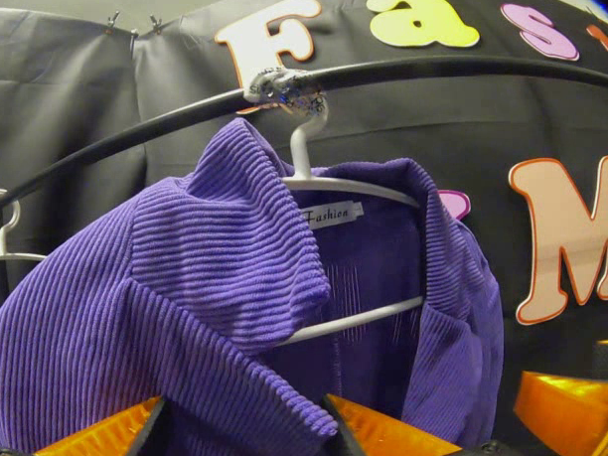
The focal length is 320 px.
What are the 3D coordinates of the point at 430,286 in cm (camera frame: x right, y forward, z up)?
(8.1, 18.6, -3.9)

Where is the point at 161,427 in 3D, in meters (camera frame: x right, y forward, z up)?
(-0.052, 0.092, -0.089)

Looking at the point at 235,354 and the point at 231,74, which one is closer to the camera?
the point at 235,354

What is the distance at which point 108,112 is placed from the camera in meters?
0.569

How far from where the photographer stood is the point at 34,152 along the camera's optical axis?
1.348 ft

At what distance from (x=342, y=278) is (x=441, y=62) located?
0.567 feet

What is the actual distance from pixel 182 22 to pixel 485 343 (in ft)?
3.300

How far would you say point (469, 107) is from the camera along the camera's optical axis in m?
0.462

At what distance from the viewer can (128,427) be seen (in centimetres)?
8.1

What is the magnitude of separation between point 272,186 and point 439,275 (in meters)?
0.126

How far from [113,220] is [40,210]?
1.593ft

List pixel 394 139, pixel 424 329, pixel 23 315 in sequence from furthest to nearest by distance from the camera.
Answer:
pixel 394 139 > pixel 424 329 > pixel 23 315

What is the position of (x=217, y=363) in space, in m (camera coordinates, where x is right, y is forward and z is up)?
(-0.030, 0.103, -0.056)

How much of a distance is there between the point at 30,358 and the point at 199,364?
7.7 cm

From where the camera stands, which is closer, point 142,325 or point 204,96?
point 142,325

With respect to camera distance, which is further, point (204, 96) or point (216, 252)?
point (204, 96)

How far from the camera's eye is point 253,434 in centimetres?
10.6

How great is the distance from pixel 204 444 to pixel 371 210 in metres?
0.174

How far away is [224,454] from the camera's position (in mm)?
107

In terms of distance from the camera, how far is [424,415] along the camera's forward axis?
167mm

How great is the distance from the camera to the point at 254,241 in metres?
0.118

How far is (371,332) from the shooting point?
0.192 meters

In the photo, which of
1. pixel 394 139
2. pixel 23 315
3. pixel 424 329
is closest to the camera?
pixel 23 315
